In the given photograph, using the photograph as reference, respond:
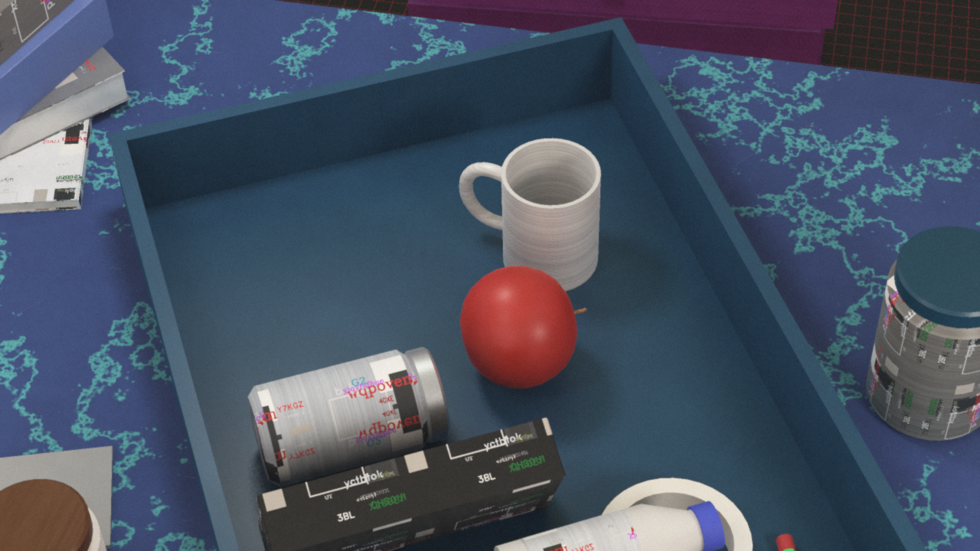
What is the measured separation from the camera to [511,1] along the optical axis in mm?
2040

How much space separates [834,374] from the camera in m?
1.293

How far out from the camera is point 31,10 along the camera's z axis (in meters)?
1.401

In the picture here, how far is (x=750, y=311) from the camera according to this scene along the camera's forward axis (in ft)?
4.182

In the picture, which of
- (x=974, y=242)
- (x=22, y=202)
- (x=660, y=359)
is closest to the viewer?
(x=974, y=242)

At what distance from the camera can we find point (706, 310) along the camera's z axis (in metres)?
1.330

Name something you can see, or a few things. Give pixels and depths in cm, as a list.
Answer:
- box (416, 494): 112.7 cm

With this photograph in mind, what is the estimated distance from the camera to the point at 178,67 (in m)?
1.521

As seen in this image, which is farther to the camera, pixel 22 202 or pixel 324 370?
pixel 22 202

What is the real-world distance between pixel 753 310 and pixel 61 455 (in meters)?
0.479

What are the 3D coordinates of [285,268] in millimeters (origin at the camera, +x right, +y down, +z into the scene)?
(-150, -5, 1365)

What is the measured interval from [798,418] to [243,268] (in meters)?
0.421

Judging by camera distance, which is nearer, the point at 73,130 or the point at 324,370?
the point at 324,370

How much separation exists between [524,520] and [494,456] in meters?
0.089

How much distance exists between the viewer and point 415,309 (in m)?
1.337

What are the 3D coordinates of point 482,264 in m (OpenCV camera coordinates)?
(-0.005, -0.008, 1.365)

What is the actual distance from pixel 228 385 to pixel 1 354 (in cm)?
16.8

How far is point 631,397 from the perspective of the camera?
1279 millimetres
